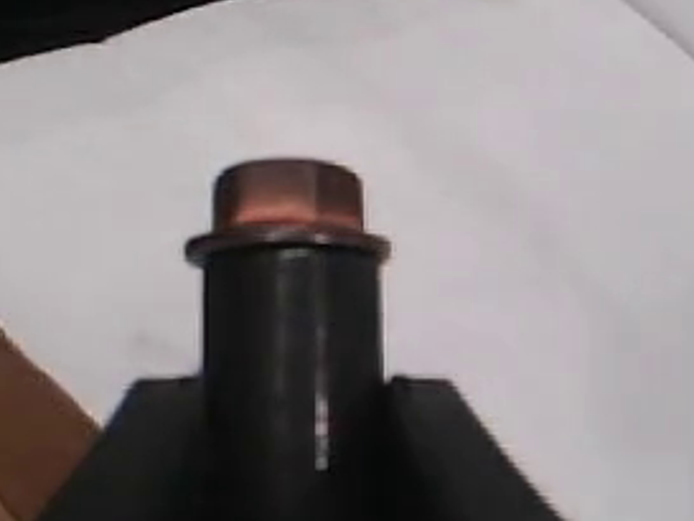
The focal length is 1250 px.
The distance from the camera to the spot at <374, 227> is 433 millimetres.
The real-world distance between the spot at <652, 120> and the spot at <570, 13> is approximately 75 millimetres.
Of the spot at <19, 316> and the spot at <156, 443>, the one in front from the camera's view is the spot at <156, 443>.
